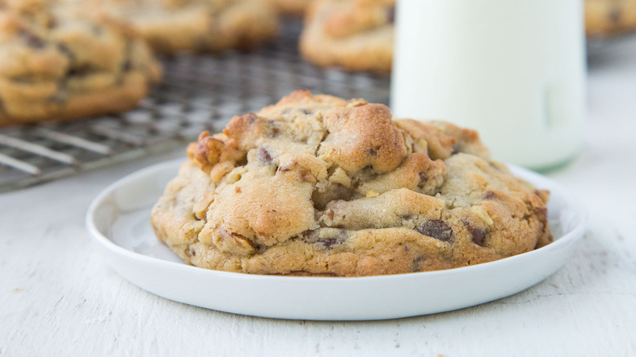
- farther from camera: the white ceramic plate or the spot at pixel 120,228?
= spot at pixel 120,228
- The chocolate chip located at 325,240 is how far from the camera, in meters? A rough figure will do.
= 0.27
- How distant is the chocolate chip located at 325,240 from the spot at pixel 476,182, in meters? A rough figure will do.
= 0.05
